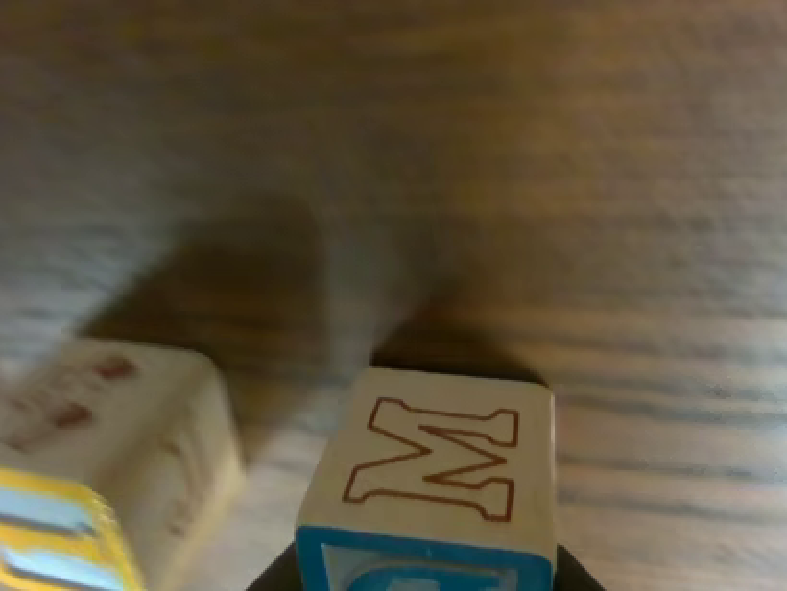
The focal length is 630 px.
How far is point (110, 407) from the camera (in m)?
0.094
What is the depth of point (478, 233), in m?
0.080
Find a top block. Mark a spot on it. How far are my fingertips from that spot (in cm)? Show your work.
Where the fingertips would meet: at (423, 571), depth ~ 9.5 cm
Top block: at (427, 543), depth ~ 7.2 cm
Ahead = object depth - fingertip depth = 7.2 - 9.5 = -2.3 cm
Right of the fingertips ~ 0.1 cm
Down from the fingertips ~ -1.2 cm
Distance = sqrt(ahead**2 + right**2 + down**2) = sqrt((-2.3)**2 + 0.1**2 + (-1.2)**2) = 2.6 cm
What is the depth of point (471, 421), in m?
0.086
